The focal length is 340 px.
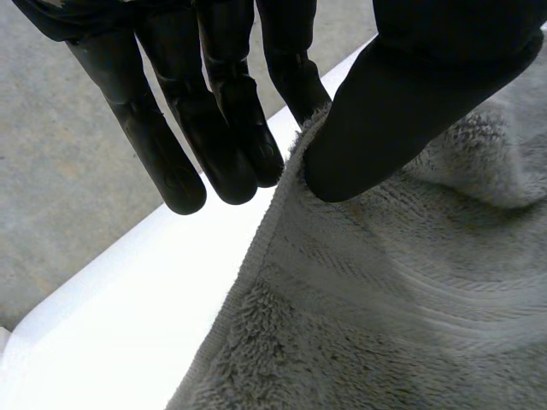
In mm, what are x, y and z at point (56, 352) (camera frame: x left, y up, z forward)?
(273, -181, 416)

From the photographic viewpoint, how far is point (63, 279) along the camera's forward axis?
1.980 feet

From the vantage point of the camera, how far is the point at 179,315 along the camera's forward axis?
0.324 m

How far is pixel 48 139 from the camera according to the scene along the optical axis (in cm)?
55.0

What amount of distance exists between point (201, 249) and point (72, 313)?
24.6 cm

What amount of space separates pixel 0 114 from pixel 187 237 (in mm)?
364

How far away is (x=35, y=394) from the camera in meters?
0.365

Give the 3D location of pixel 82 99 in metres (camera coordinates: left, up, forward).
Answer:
(0.323, 0.183, 0.561)

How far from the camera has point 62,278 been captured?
60.2cm

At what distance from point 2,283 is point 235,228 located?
0.457m

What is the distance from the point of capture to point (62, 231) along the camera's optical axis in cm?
58.8

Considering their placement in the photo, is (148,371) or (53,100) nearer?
(148,371)

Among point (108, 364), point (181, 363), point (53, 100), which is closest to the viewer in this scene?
point (181, 363)

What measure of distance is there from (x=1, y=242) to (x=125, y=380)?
0.421 meters

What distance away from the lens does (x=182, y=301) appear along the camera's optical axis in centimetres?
34.1

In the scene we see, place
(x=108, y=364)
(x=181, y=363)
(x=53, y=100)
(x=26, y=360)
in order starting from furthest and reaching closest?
(x=53, y=100)
(x=26, y=360)
(x=108, y=364)
(x=181, y=363)

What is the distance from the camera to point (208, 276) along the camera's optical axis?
348 millimetres

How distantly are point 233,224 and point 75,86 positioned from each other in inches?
15.13

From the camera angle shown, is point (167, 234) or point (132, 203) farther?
point (132, 203)

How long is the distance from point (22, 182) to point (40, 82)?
0.164m

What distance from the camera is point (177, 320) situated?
32.0 centimetres

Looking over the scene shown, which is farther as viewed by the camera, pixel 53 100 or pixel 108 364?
pixel 53 100

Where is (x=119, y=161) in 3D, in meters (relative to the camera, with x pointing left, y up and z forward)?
(0.282, 0.085, 0.607)
